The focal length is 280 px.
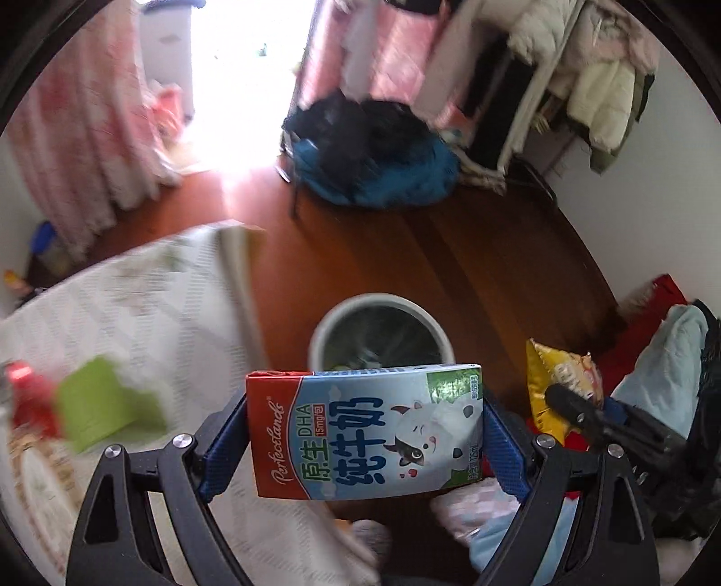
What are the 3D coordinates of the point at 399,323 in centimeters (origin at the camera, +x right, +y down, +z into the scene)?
(7.4, 3.6, 54.3)

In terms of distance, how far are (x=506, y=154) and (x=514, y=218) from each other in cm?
53.5

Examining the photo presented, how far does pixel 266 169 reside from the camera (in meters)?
0.959

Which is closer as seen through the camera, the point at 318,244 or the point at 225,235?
the point at 225,235

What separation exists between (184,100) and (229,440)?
168.3cm

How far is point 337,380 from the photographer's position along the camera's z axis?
92 millimetres

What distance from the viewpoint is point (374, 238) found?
0.908 m

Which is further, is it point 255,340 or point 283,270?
point 283,270

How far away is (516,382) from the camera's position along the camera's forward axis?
792 mm

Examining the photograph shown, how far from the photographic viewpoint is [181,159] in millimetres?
902

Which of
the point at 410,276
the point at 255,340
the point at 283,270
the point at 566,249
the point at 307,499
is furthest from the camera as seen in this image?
the point at 566,249

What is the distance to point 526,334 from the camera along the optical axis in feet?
2.906

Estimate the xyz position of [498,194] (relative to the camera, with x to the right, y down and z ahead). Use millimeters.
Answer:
(718, -588, 1245)

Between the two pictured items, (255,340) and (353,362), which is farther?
(353,362)

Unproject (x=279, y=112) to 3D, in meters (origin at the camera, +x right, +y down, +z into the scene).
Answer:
(-0.457, -1.068, 1.195)

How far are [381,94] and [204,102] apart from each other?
1.195m

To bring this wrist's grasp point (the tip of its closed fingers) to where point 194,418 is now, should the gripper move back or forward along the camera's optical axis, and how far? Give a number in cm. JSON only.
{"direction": "forward", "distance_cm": 7.2}

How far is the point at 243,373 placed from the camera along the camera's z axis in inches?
9.32

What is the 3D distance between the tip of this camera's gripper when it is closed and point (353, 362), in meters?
0.539

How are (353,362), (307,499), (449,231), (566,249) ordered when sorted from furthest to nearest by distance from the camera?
(566,249)
(449,231)
(353,362)
(307,499)

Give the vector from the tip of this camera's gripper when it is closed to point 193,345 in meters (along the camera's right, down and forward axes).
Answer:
(-0.165, 0.003, 0.101)

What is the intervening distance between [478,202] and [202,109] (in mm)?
1645

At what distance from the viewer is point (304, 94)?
2.611ft

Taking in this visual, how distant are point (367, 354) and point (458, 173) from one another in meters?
0.782

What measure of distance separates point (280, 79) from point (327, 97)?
127.6 centimetres

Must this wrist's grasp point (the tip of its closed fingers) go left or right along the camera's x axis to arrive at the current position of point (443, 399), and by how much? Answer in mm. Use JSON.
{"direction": "right", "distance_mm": 29}

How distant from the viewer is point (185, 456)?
0.061m
